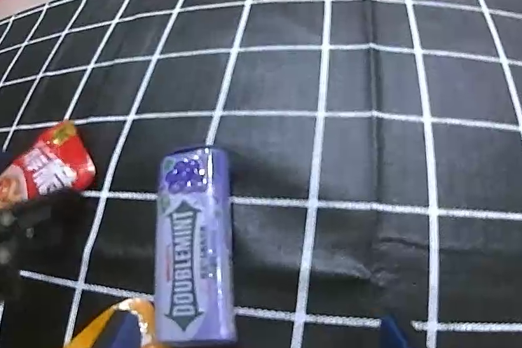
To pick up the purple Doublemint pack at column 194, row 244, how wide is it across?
2.9 cm
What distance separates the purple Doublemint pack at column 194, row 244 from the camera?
14.1 cm
